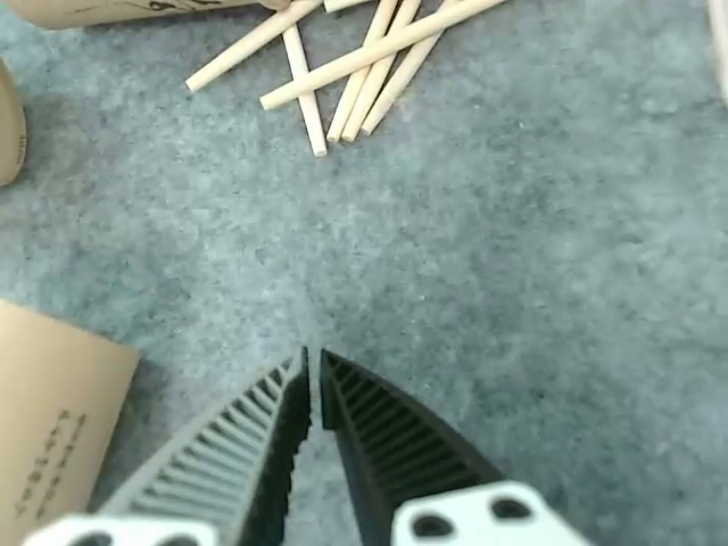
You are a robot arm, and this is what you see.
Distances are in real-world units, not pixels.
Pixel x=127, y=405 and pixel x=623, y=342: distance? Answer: 0.128 m
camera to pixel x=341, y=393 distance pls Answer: 0.107 m
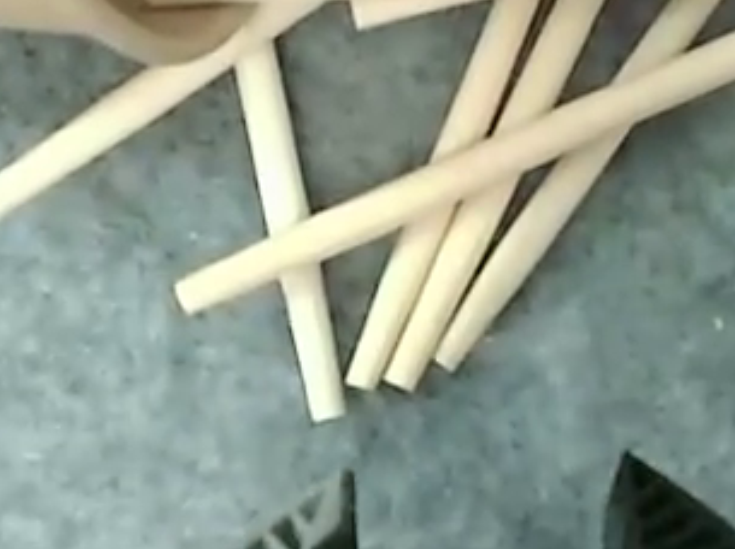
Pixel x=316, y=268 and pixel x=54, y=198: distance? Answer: 0.032 m
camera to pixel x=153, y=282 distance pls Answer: 0.128 m
